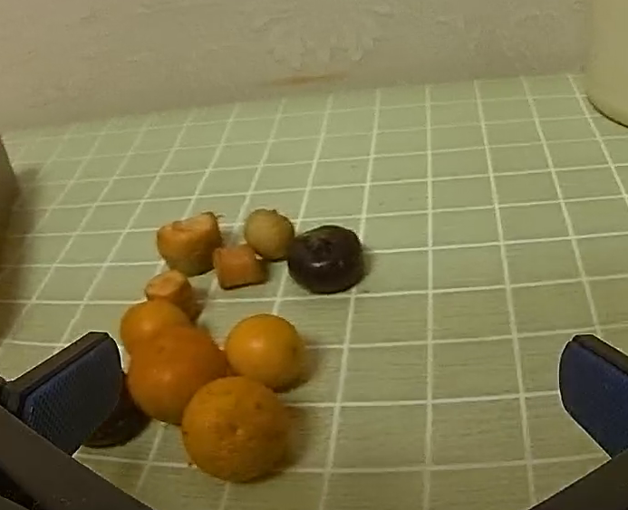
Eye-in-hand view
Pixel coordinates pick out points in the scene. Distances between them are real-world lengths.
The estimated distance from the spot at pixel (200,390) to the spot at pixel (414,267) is 0.139 m.
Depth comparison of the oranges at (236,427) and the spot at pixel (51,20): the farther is the spot at pixel (51,20).
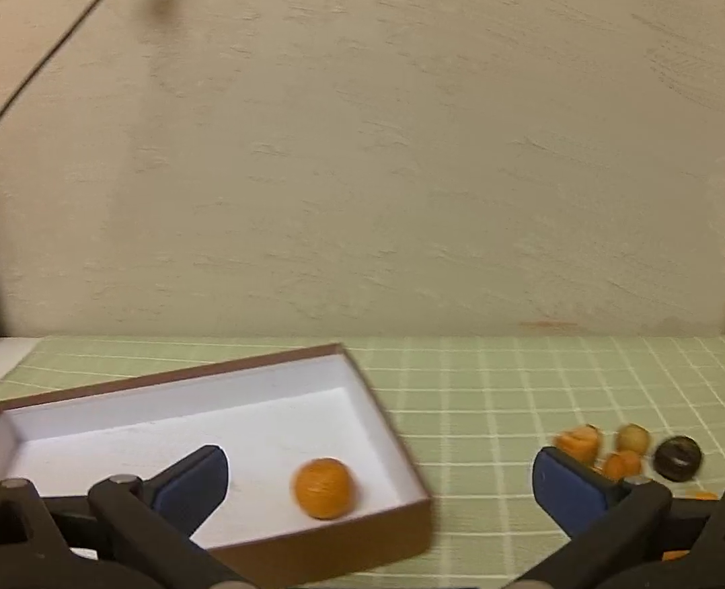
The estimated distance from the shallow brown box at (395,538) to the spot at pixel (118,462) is 0.238 m.
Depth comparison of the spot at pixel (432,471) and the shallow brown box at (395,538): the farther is the spot at pixel (432,471).
